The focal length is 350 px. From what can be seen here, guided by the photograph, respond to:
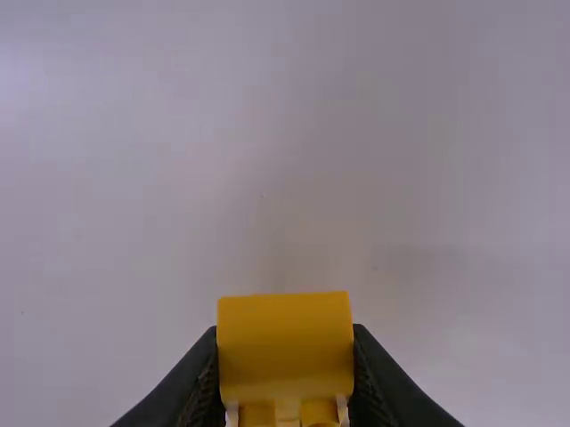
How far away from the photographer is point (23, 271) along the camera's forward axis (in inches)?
5.63

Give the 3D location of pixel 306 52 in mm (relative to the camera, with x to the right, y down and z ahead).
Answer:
(7, -52, 111)

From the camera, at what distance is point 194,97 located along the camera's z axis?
0.12 metres

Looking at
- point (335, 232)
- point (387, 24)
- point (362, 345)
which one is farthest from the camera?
point (335, 232)

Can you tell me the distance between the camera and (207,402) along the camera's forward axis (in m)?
0.08

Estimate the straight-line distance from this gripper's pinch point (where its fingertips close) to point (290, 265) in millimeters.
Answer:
42

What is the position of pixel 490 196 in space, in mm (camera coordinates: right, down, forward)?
(71, -7, 120)

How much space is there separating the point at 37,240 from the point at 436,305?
15.9 centimetres

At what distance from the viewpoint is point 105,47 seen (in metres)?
0.11

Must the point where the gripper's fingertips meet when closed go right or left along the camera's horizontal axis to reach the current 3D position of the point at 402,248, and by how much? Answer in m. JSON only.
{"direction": "right", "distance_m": 0.042}

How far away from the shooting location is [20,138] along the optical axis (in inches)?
4.95

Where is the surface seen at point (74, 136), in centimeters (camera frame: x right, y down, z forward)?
(-7.6, -2.9, 12.4)

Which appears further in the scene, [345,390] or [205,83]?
[205,83]

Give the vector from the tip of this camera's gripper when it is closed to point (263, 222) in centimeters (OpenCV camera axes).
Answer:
(-0.9, -3.3, 3.4)

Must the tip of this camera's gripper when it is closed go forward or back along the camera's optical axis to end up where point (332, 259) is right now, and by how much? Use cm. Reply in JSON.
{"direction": "forward", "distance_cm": 3.6}

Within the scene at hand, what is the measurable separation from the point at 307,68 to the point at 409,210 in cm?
5.9

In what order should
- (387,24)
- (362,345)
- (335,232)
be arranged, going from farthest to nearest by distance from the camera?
1. (335,232)
2. (387,24)
3. (362,345)

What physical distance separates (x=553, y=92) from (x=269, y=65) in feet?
0.30

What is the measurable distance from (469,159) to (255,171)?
7.3 cm

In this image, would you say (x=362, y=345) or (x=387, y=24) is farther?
(x=387, y=24)

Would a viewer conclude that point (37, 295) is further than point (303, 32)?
Yes

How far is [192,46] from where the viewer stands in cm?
11.2

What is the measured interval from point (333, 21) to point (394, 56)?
22 millimetres

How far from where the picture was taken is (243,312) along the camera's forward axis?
8.8cm

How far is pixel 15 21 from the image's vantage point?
0.374 ft

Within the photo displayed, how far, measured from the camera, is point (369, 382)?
0.07 m

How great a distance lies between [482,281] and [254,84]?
109mm
